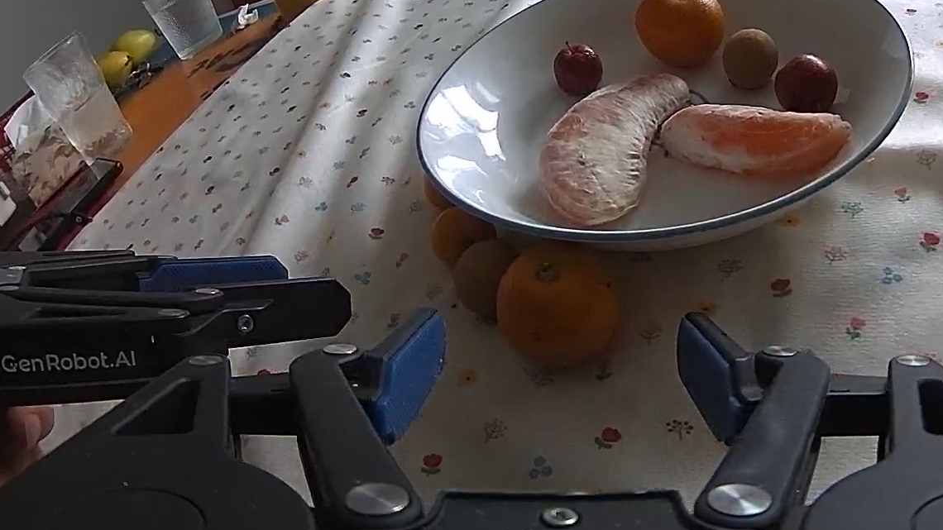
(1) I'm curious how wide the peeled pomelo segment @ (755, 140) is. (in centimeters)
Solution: 2.4 cm.
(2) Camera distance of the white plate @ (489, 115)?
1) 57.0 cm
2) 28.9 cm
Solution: 2)
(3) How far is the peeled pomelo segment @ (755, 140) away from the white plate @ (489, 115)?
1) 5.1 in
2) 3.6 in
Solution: 1)
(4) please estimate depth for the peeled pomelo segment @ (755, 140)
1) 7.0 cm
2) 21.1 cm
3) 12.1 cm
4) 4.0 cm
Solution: 2)
